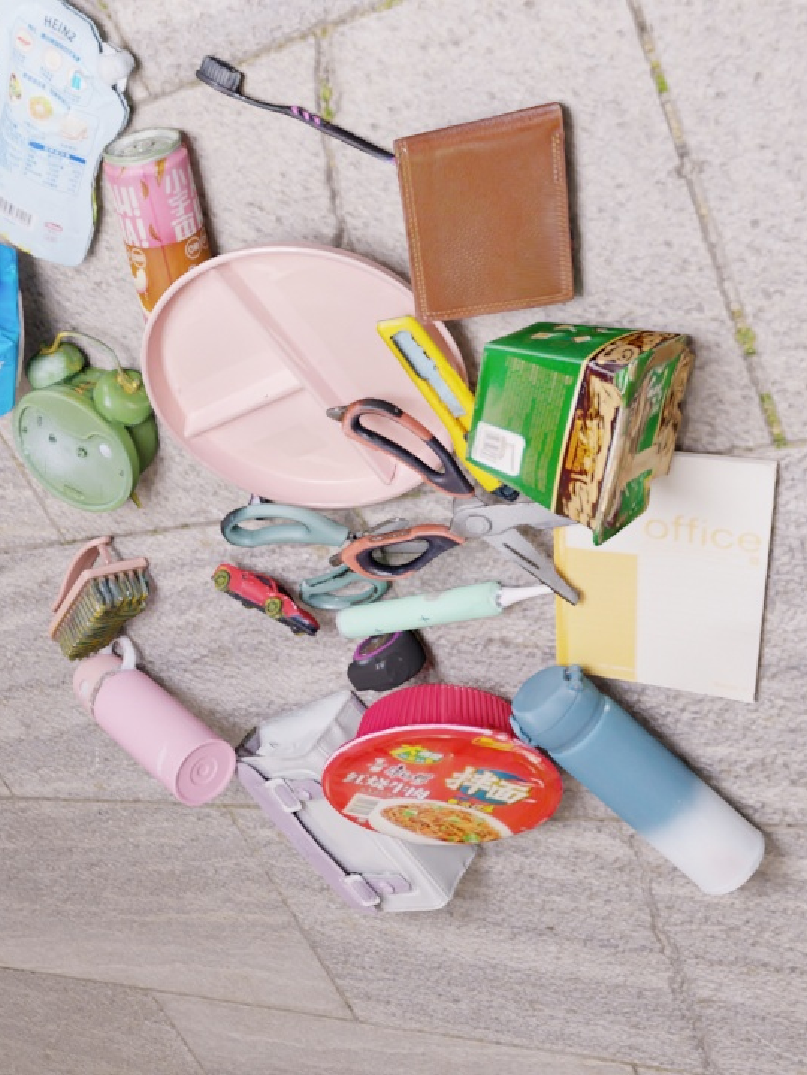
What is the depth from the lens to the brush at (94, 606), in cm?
125.6
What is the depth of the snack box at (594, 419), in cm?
84.1
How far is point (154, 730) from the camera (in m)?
1.223
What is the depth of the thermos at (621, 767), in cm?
103.1
